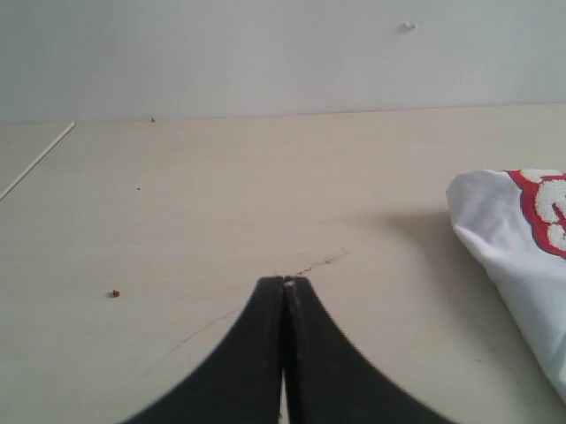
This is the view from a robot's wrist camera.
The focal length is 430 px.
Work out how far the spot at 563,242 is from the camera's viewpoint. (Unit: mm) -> 368 mm.
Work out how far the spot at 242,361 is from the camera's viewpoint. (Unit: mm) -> 76 mm.
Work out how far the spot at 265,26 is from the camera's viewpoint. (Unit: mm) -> 592 mm.
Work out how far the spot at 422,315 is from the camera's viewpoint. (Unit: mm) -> 333 mm.
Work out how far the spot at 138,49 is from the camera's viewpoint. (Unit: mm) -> 612 mm.
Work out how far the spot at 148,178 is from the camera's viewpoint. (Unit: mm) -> 531 mm.
